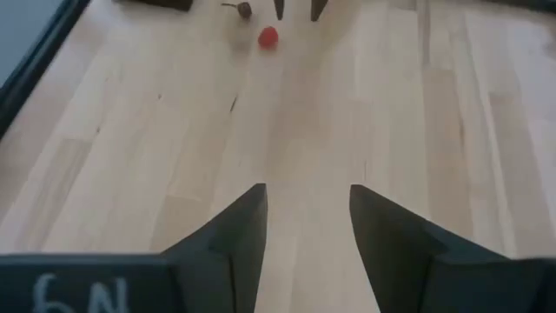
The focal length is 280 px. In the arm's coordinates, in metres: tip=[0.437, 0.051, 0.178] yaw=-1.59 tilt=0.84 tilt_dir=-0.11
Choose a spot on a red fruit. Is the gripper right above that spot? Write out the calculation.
Red fruit: pixel (269, 34)
Going straight down, the gripper lands at: (269, 262)
Gap right in the image: about -0.006 m
Gap up in the image: about 0.276 m
Image right, in the arm's axes = (cos(yaw), sin(yaw)) = (cos(-1.59), sin(-1.59)) = (-0.019, -1.000)
Image up, in the arm's axes = (-sin(yaw), cos(yaw)) = (1.000, -0.019)
Move = gap right * image right + gap up * image up = -0.006 * (-0.019, -1.000) + 0.276 * (1.000, -0.019) = (0.276, 0.001) m
Goal = tip + move = (0.437, 0.051) + (0.276, 0.001) = (0.713, 0.052) m
Distance to move = sqrt(0.276^2 + 0.001^2) = 0.276 m
Lined up (within 0.02 m)? 0.276 >= 0.02, so no
